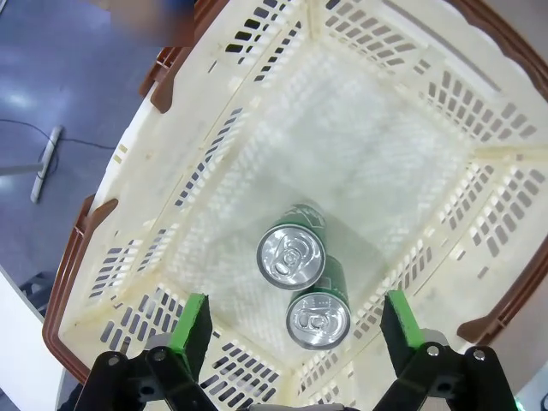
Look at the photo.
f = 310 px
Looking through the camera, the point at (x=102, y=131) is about 1335 millimeters away.
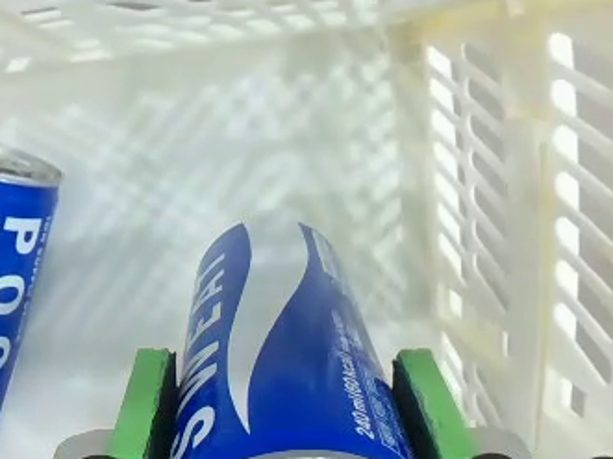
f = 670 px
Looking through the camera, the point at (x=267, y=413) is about 110 millimeters away.
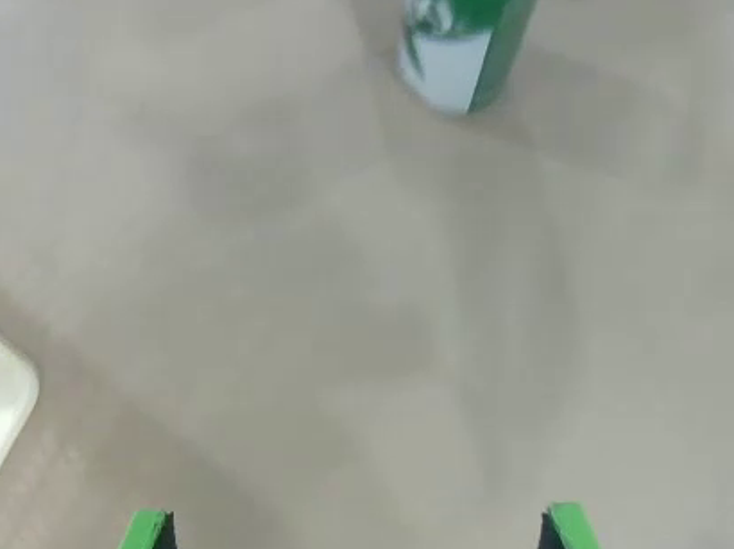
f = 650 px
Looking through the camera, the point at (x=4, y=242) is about 317 millimeters away.
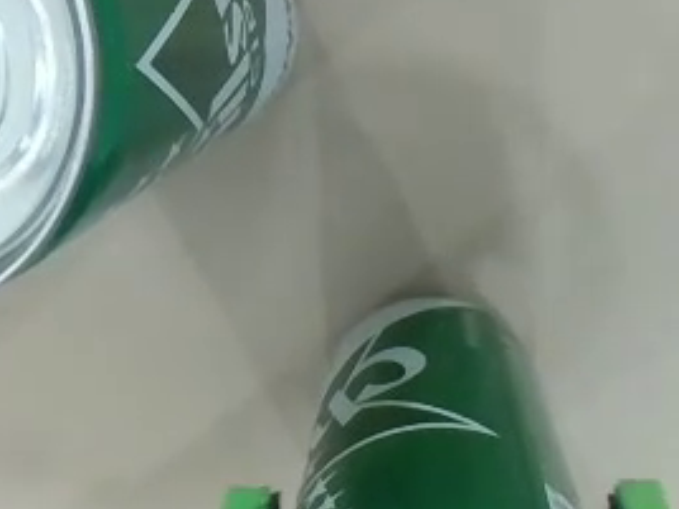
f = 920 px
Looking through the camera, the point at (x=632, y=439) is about 226 millimeters away.
